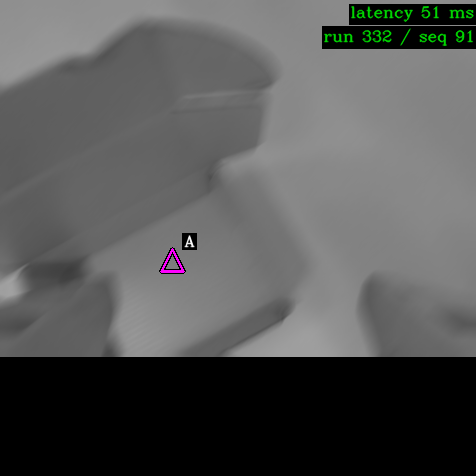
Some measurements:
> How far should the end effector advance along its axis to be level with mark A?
Roughly 107 mm.
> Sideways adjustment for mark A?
54 mm to the left, approximately.
